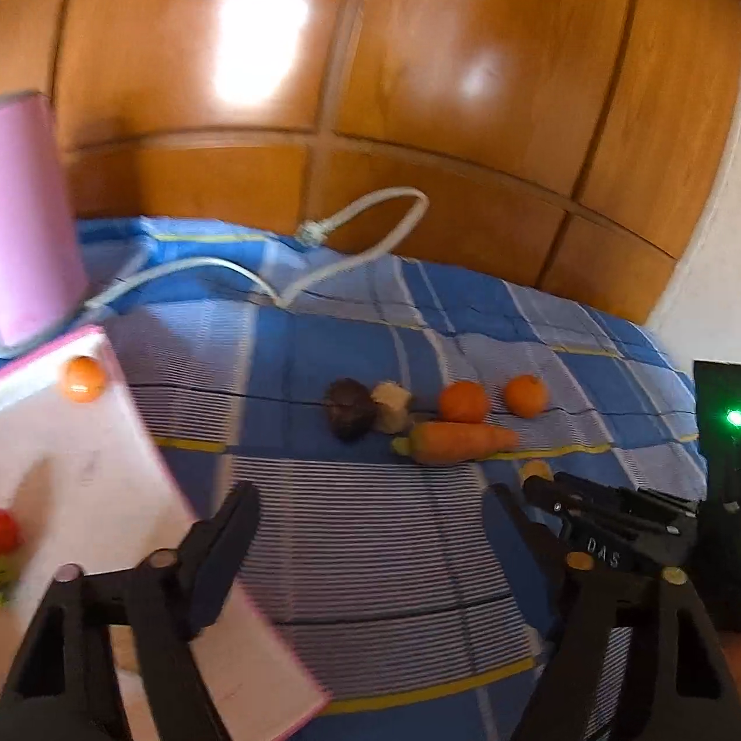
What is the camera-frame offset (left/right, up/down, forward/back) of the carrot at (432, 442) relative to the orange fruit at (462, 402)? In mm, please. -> left 27 mm, then down 25 mm, then back 28 mm
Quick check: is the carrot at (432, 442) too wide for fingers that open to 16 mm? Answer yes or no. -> yes
